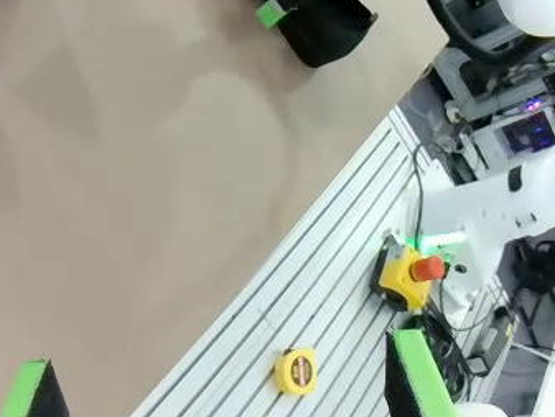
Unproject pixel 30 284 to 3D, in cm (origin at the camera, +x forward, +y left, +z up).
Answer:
(43.2, 18.9, -6.0)

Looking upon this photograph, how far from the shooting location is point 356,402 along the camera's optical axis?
2.765 feet

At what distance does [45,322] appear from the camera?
433 millimetres

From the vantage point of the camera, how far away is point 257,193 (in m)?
0.619

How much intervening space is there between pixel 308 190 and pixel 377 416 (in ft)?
1.331

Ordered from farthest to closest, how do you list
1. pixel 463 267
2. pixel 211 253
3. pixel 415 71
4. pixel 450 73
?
pixel 450 73 → pixel 463 267 → pixel 415 71 → pixel 211 253

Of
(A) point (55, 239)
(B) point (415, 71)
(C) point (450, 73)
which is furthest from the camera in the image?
(C) point (450, 73)

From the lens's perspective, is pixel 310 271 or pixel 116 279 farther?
pixel 310 271

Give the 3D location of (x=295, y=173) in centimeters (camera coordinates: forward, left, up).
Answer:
(66.4, -2.1, 3.8)

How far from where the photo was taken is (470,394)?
3.334ft

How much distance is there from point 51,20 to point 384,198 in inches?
25.66

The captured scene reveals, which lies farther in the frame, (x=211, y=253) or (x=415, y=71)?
(x=415, y=71)

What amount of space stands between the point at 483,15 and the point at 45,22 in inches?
99.53

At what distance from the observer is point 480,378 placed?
1.053 m

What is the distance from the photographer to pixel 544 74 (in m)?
2.588

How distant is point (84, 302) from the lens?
461mm

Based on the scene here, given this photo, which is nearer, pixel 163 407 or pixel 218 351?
pixel 163 407

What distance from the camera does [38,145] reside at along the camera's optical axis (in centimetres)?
46.4

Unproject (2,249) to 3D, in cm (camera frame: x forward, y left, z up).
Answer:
(42.3, 20.9, -3.3)

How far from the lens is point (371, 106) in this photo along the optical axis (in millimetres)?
803

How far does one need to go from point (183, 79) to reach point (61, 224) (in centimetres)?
20.7

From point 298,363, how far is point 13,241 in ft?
1.437

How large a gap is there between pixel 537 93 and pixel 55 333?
8.875ft
